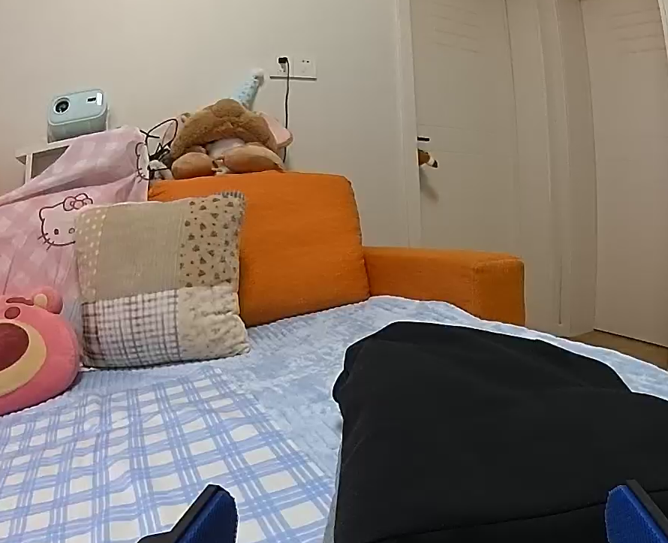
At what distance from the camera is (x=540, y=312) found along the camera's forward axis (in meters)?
2.210

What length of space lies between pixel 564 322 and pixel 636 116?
114.6cm

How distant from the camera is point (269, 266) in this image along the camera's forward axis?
112.9 centimetres

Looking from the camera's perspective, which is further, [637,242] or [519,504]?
[637,242]

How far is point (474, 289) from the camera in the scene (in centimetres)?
87.5

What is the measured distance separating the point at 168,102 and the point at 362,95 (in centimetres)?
68.8

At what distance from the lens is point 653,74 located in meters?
1.689

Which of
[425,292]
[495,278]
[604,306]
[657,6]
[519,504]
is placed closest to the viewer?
[519,504]

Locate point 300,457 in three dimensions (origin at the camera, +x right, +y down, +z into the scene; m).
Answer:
(-0.036, 0.177, 0.422)

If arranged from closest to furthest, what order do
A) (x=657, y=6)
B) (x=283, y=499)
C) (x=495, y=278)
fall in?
1. (x=283, y=499)
2. (x=495, y=278)
3. (x=657, y=6)

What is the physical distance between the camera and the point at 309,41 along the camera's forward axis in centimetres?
152.4

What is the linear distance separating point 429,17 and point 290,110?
3.022ft

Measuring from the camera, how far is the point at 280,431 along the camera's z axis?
485mm

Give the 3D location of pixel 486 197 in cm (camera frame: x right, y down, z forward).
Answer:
(70.9, -37.0, 210.5)

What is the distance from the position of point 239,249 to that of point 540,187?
1.623m

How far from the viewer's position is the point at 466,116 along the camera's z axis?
201.7cm

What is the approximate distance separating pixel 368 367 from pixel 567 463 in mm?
170

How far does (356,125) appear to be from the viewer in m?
1.624

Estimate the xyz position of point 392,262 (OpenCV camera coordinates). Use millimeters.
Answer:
(143, -23, 1139)

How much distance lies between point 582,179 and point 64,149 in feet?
7.211

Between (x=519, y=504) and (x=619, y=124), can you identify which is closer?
(x=519, y=504)

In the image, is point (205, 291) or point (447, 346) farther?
point (205, 291)

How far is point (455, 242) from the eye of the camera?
2035 mm
